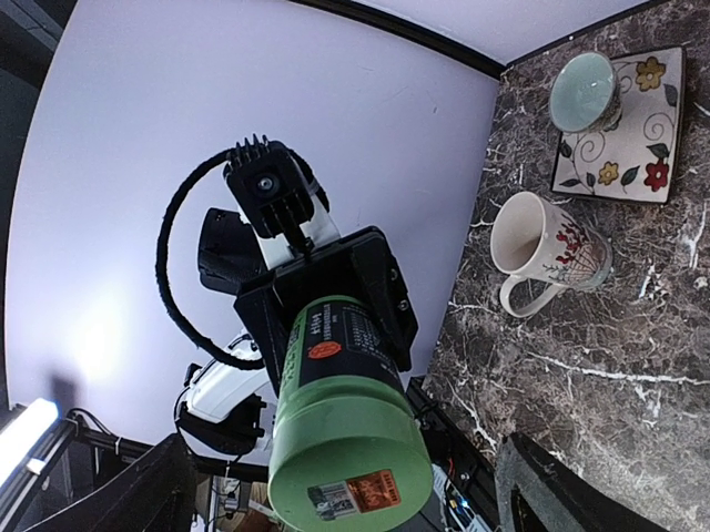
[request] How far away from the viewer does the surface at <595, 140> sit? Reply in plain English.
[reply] It's about 423 millimeters away.
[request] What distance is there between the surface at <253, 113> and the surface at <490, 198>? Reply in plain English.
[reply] I get 474 millimeters.
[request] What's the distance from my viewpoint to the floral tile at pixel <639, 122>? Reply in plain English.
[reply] Close to 348 millimeters.
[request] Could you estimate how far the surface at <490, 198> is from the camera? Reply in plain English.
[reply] 673 millimeters.
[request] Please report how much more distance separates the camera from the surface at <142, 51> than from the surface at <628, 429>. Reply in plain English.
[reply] The surface at <142, 51> is 283 millimeters farther back.
